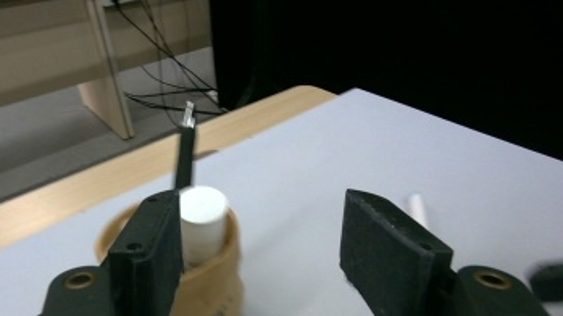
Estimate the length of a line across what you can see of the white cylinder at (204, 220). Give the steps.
True size ~ 3.9 cm
Endpoints: (204, 186), (204, 261)
Size in pixels = 261 - 186 = 75 px
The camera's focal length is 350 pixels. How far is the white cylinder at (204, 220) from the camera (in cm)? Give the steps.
Depth = focal length * true size / size in pixels = 350 * 3.9 / 75 = 18.2 cm
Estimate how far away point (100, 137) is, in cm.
180.0
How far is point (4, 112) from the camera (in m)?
2.08
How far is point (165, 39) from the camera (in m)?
1.63
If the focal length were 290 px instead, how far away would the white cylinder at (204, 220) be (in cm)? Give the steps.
Depth = focal length * true size / size in pixels = 290 * 3.9 / 75 = 15.1 cm
